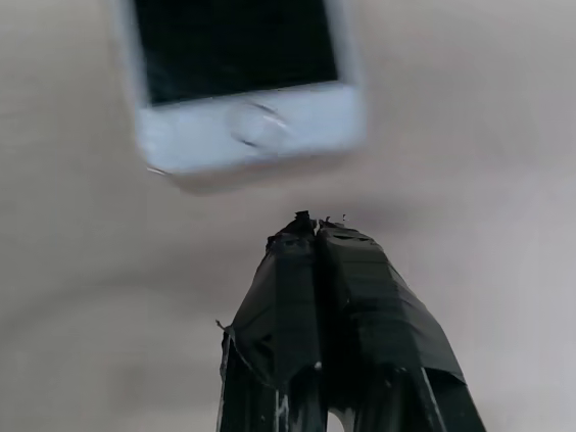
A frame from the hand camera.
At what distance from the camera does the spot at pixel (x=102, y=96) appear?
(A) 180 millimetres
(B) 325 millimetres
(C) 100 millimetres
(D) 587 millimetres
C
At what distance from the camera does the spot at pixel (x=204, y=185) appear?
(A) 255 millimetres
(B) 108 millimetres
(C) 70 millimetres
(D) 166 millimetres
B
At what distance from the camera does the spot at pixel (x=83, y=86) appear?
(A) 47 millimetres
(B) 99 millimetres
B
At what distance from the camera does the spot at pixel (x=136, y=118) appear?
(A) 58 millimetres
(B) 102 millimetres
B
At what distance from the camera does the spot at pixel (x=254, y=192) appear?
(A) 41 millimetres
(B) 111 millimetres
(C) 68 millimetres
B
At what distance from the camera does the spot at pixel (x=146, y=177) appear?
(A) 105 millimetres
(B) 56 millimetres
A
